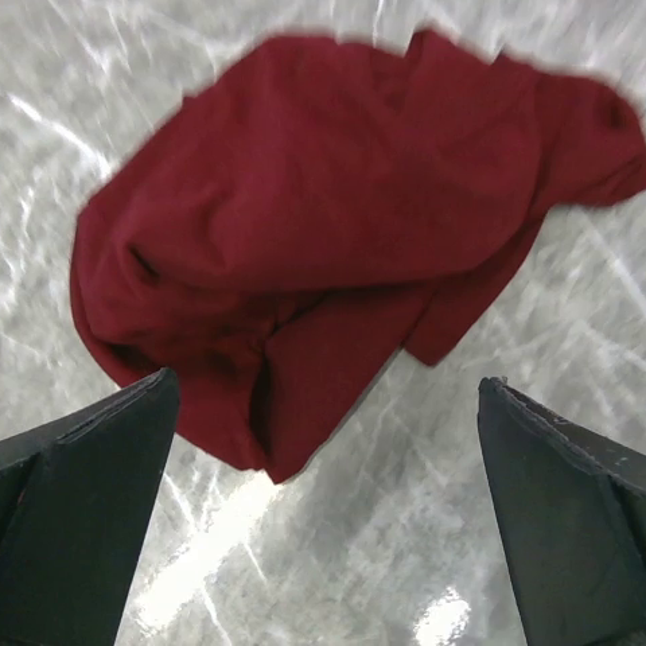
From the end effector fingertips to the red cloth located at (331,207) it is 4.7 inches.
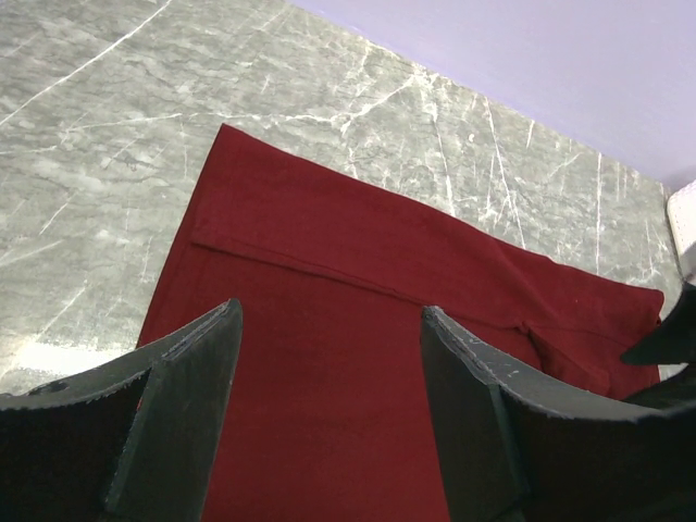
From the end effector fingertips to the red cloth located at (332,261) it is 9.9 inches.
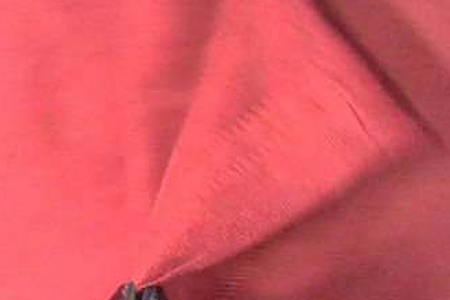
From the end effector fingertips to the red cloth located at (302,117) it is 2.5 inches.
